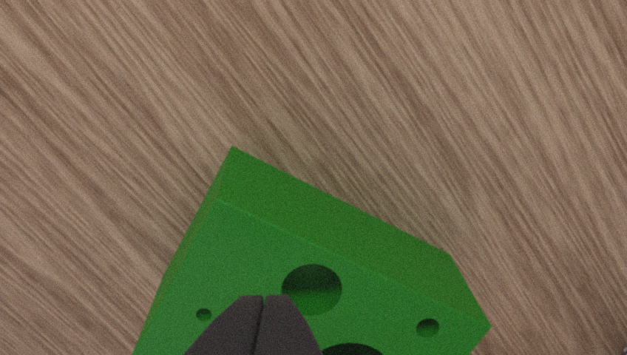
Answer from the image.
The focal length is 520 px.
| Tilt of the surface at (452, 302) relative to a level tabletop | 90 deg |
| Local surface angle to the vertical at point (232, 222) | 90 deg |
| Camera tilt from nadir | 22 deg |
